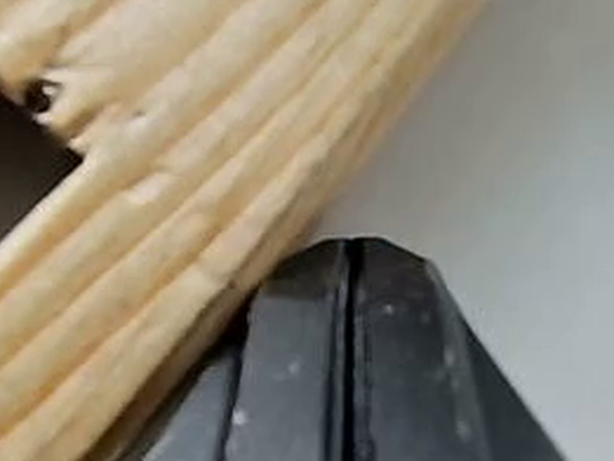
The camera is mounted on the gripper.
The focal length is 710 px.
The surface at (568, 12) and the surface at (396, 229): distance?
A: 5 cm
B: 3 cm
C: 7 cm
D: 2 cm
A
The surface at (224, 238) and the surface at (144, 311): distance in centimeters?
1 cm
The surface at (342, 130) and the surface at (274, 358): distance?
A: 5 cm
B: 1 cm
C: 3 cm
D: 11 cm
C
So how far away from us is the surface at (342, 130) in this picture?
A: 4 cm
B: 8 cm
B
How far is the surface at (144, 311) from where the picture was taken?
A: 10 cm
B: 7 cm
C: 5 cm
B
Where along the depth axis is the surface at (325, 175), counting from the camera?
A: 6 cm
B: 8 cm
B
